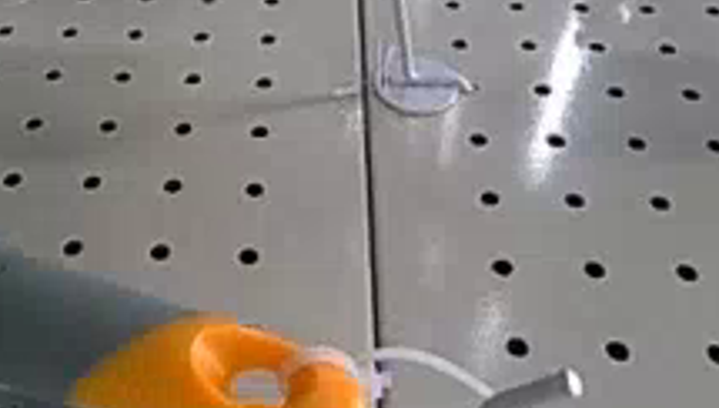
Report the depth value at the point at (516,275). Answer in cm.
24.1 cm
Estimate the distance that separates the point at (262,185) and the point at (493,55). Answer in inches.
4.7 in
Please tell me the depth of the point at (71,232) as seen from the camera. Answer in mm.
234 mm
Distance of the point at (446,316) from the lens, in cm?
22.9 cm
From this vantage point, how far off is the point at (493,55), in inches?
12.3 in
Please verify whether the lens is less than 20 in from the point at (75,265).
Yes
